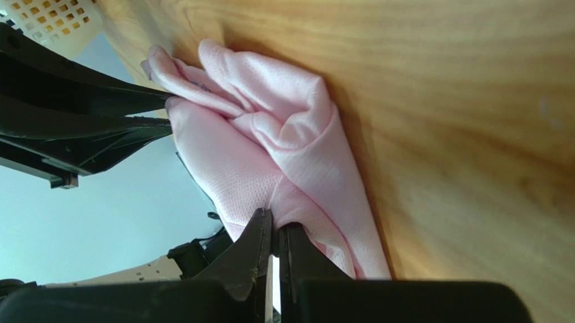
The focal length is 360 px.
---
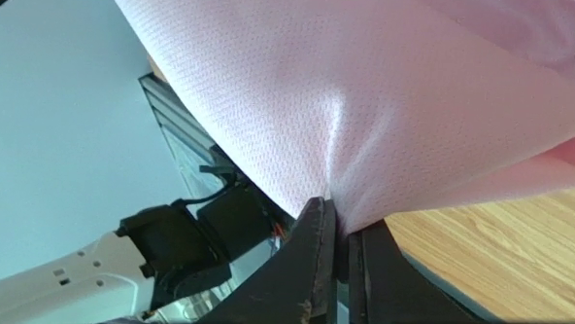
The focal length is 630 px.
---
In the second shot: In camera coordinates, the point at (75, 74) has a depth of 822 millimetres.
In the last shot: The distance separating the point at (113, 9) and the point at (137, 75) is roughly 94 millimetres.
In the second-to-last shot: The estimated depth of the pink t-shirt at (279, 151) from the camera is 126 millimetres.
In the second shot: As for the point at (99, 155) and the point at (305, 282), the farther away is the point at (99, 155).
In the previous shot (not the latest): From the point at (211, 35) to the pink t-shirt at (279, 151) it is 80 millimetres.
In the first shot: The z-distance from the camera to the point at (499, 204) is 81 millimetres.
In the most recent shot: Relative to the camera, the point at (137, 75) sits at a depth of 863 millimetres.
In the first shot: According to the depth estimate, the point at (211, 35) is 172 millimetres from the camera.
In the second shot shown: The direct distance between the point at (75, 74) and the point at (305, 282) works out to 788 millimetres.
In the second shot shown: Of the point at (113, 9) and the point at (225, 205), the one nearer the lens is the point at (225, 205).
